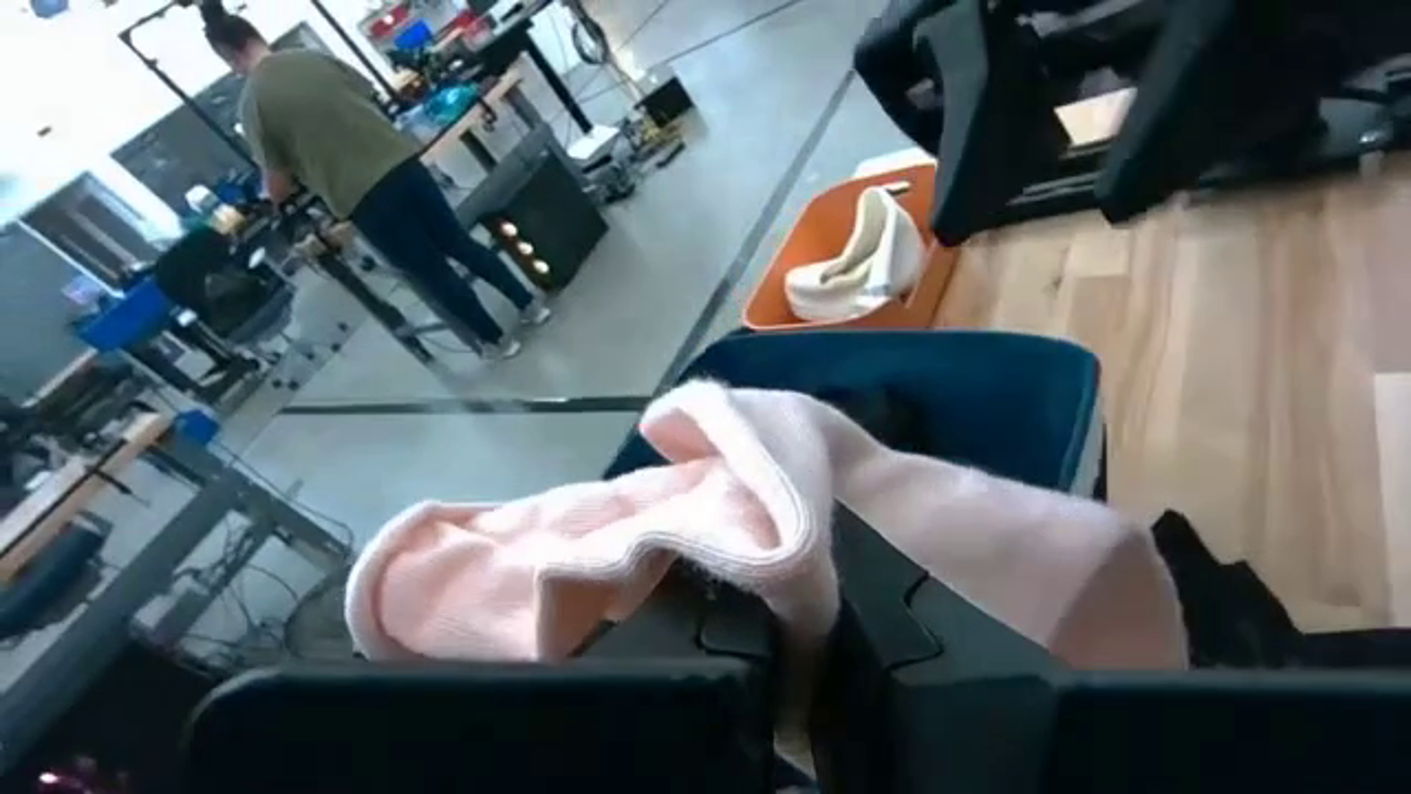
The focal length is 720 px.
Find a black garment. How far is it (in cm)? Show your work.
Location: (404, 219)
Edge pixels: (417, 282), (468, 233)
Span in pixels = sqrt((468 - 417)**2 + (282 - 233)**2) = 71 px
Actual span ~ 30.9 cm
Distance = focal length * actual span / span in pixels = 720 * 30.9 / 71 = 313.4 cm
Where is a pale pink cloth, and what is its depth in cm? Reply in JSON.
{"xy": [488, 583], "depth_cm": 9.9}
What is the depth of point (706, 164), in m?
3.73
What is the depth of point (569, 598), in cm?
8.7
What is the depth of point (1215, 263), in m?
0.50
